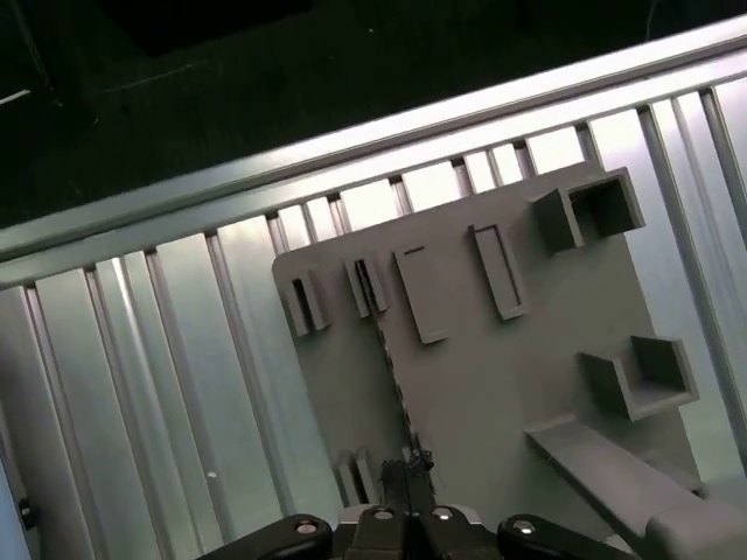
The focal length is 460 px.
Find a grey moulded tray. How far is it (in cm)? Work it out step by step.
Position in the image: (458, 314)
Opposite edges: (322, 432), (653, 331)
Span in the image = √((653 - 322)² + (432 - 331)²) = 346 px
True span ≈ 20.6 cm
Distance = focal length × true span / span in the image = 460 × 20.6 / 346 = 27.4 cm
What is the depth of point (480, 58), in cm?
111.3
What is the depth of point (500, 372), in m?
0.274
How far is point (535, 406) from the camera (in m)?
0.273
